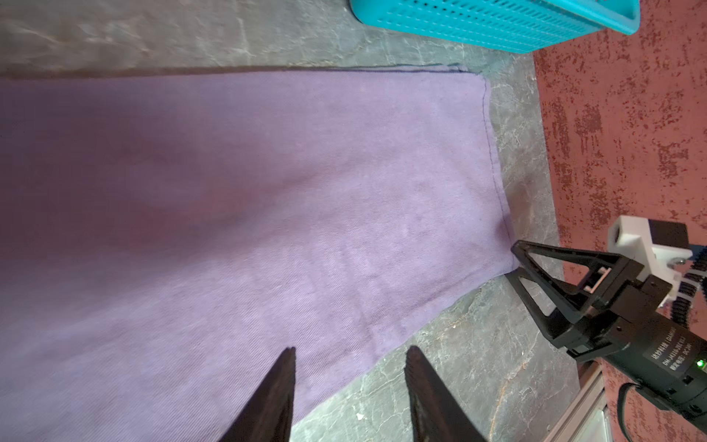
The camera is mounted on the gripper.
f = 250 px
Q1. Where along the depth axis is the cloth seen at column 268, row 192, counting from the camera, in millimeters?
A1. Approximately 179 millimeters.

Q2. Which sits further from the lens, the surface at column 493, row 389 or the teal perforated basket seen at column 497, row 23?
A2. The surface at column 493, row 389.

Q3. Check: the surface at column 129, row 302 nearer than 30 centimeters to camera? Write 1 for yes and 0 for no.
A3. 1

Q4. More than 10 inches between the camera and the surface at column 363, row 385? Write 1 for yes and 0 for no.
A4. 0

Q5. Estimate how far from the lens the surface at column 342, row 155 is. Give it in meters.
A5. Approximately 0.209 meters.

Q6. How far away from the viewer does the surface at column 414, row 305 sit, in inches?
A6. Approximately 9.5 inches.

